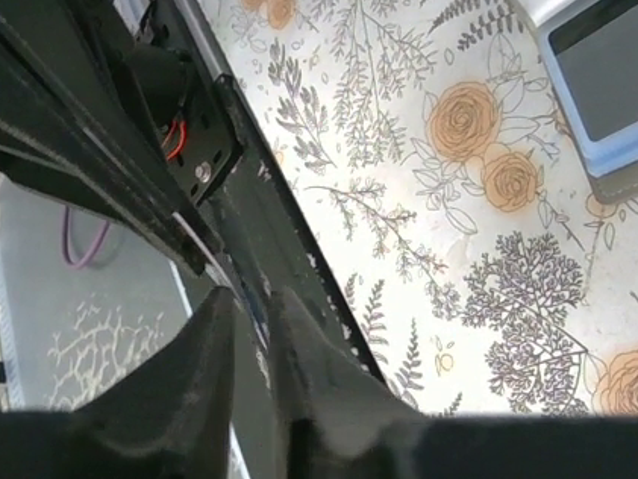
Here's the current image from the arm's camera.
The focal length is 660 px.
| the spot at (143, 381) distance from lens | 9 centimetres |
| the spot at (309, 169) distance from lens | 40 centimetres |
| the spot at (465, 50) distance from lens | 33 centimetres |
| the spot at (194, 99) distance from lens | 49 centimetres |
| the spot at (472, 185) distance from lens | 32 centimetres |
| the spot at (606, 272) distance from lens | 27 centimetres |
